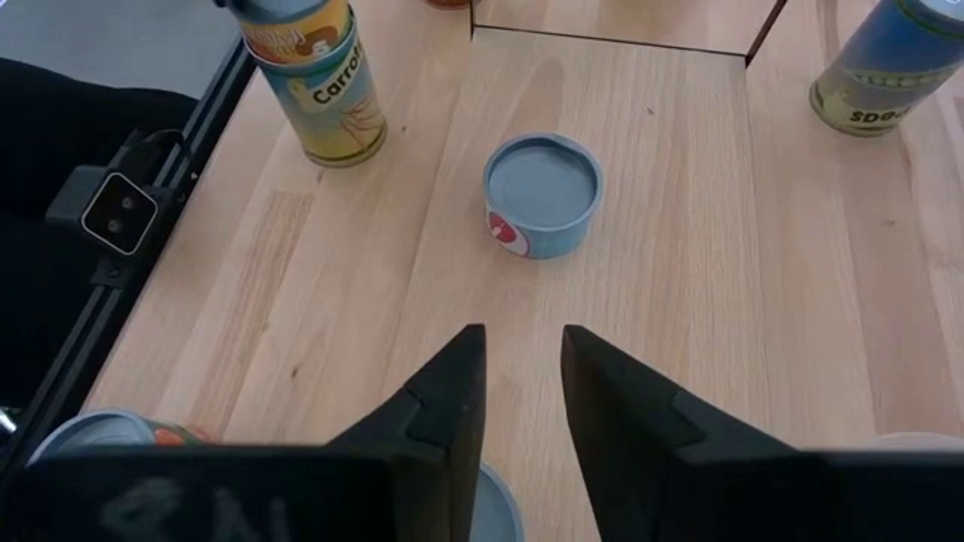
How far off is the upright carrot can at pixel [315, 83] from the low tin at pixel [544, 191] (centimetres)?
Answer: 15.6 cm.
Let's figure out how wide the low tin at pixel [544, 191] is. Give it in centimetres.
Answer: 6.2 cm.
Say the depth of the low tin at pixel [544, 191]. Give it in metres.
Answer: 0.271 m.
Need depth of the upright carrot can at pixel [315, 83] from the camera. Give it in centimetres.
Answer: 29.8 cm.
